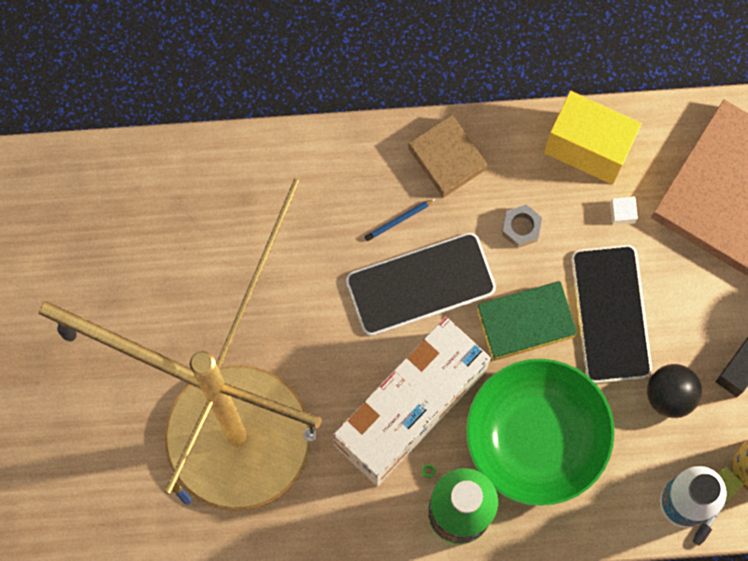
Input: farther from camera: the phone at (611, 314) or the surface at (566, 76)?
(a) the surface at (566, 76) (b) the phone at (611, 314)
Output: a
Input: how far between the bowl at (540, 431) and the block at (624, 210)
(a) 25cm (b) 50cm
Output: a
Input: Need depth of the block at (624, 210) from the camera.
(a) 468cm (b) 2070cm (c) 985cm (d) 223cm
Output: d
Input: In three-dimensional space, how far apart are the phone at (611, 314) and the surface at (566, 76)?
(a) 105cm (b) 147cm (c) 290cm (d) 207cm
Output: a
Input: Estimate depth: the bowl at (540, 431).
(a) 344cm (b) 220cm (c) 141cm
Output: b
